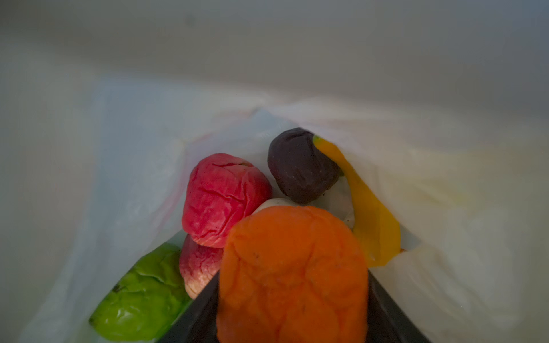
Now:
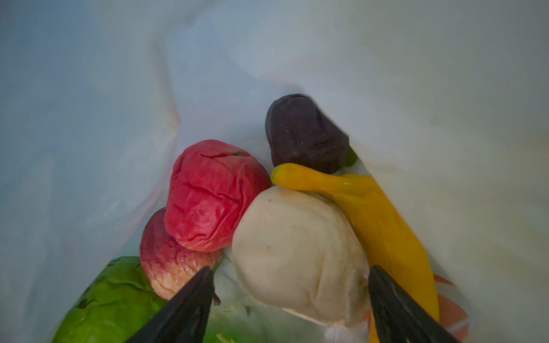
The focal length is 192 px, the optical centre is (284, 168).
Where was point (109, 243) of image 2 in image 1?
[134, 246]
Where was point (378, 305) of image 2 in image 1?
on the gripper
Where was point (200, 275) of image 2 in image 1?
on the gripper
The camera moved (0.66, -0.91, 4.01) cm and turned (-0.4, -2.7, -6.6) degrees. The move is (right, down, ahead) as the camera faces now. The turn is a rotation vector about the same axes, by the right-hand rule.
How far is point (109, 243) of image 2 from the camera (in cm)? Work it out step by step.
Same point in image 1: (134, 246)
Lens distortion: small
Without the rotation = (134, 246) rotated by (0.4, 2.7, 6.6) degrees = (141, 225)
Shift in x = 141 - 109 = 32 px
Pixels from centre = 141 - 284 = -143 px
Depth = (focal length * move right - pixels from centre * move ahead) / shift = (192 * 0.66 - (-143) * 4.01) / 32 = (126.72 - (-573.43)) / 32 = 700.15 / 32 = 21.9 cm
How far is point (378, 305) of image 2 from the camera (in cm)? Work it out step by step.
Same point in image 1: it moves with the camera, so can't triangulate
Depth ~ 8.4 cm
